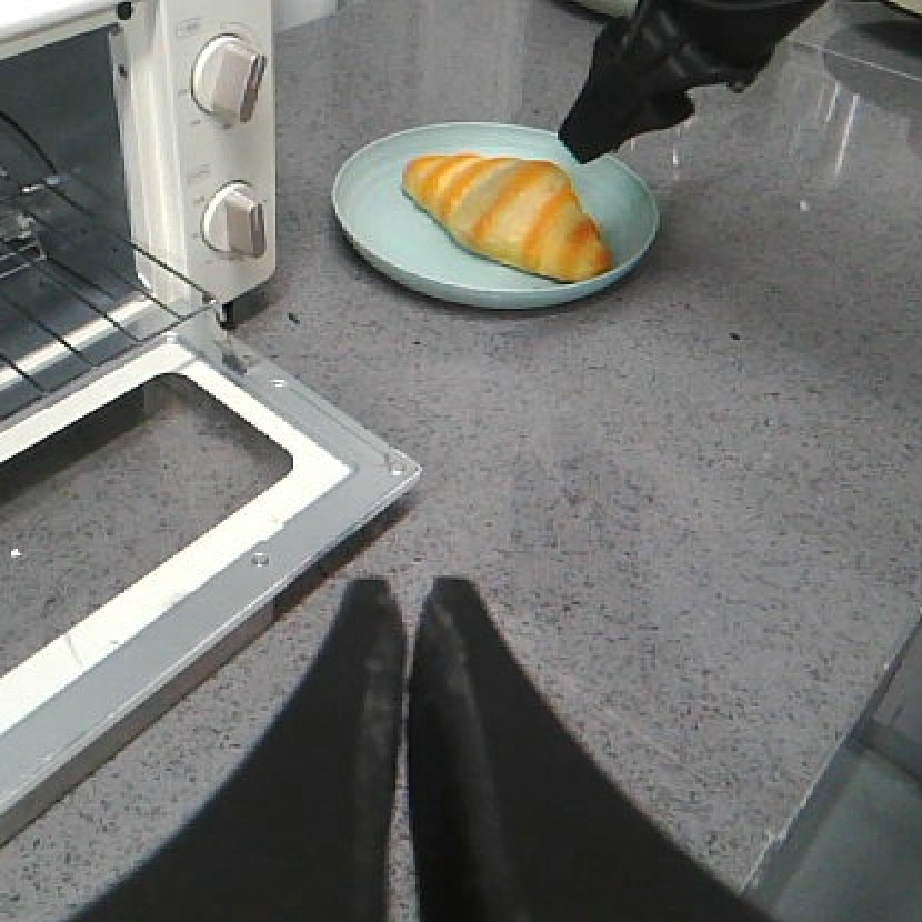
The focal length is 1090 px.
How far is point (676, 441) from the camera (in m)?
0.541
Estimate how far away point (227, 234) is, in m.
0.526
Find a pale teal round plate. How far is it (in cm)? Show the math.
Pixel: (401, 241)
Endpoints: (336, 215), (658, 215)
Apparent size = 658 − 336 = 322 px
Real size ≈ 20.0 cm
Depth = focal length × real size / apparent size = 1090 × 20.0 / 322 = 67.7 cm
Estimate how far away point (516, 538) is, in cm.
48.5
